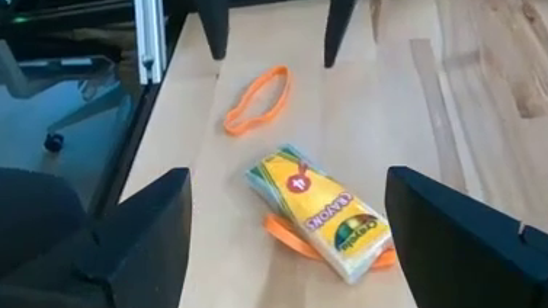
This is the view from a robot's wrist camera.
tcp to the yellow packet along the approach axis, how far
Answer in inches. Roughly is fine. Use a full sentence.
Only counting the approach direction, the yellow packet is forward of the fingertip plane by 5 in.
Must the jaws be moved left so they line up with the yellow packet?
no
